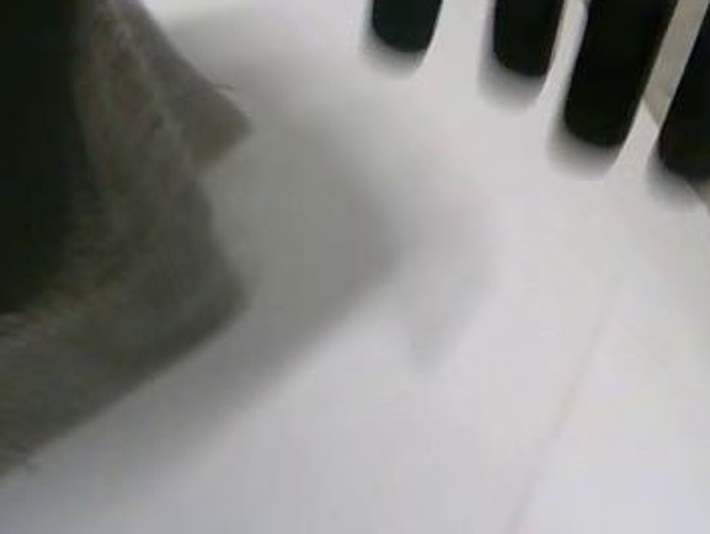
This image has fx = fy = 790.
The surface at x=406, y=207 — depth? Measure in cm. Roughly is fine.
Approx. 24 centimetres.

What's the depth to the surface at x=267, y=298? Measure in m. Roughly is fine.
Approx. 0.18 metres.

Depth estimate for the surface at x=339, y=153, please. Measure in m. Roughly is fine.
Approx. 0.22 metres.

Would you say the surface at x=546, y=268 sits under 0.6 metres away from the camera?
Yes.

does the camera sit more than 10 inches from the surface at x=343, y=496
No.

